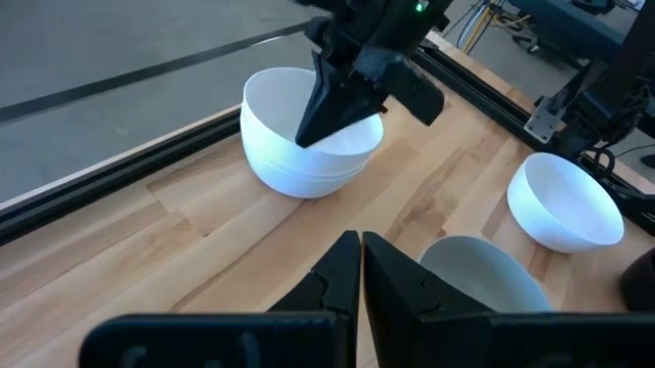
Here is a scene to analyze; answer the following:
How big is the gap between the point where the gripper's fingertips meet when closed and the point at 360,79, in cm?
17.1

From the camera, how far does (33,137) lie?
1259 mm

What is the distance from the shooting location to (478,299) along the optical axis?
0.385 meters

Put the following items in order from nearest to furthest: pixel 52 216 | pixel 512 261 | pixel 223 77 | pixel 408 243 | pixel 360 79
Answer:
pixel 360 79 < pixel 52 216 < pixel 512 261 < pixel 408 243 < pixel 223 77

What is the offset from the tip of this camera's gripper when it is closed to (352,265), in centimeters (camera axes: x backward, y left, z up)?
(3.2, 0.5, 0.1)

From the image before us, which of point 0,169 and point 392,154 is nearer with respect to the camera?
point 392,154

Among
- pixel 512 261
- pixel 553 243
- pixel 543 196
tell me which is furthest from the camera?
pixel 543 196

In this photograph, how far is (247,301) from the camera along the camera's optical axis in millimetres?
311

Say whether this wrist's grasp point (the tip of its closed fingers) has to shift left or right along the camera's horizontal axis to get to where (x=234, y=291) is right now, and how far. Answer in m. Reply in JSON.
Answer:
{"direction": "left", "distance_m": 0.100}

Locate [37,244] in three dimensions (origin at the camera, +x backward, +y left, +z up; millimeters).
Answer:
(-288, 257, -50)

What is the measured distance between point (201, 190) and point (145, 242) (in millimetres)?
79

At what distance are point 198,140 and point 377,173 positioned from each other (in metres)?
0.236

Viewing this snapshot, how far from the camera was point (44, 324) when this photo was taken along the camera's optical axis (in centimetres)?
25.6

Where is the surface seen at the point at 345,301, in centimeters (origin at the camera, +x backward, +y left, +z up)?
(-6.2, -0.3, -2.1)

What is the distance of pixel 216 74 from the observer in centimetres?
178.9

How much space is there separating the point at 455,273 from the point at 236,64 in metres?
1.839

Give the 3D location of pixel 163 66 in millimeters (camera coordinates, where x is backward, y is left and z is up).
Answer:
(-1710, 869, 627)

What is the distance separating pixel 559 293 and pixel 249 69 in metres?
1.847

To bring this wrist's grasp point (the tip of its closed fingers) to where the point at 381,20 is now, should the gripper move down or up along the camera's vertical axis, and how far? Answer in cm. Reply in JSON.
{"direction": "up", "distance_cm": 13.7}

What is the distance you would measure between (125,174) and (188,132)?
0.085 m

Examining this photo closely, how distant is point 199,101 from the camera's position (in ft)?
5.345

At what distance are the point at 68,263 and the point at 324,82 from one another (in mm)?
271

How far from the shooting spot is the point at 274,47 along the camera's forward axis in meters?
2.118

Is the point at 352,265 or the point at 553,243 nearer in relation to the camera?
the point at 352,265

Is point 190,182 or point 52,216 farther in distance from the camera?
point 190,182

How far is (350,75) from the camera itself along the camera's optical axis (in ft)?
0.818

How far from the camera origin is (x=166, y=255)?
1.031 feet
